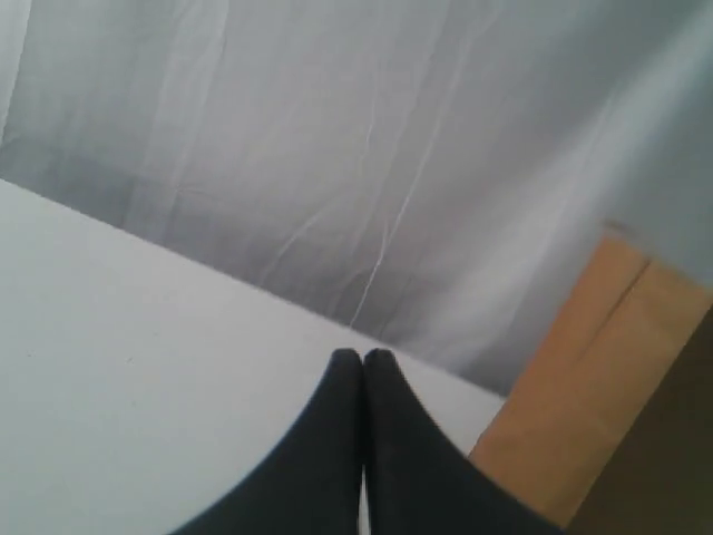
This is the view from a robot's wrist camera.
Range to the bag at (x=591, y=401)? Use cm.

48.3 centimeters

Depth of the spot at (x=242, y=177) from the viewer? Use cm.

81.7 centimeters

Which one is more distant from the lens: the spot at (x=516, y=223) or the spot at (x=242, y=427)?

The spot at (x=516, y=223)

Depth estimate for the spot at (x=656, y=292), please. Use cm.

46.3 centimeters

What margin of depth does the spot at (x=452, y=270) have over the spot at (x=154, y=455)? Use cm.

43.4 centimeters

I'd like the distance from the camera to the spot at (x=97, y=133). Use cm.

80.6 centimeters

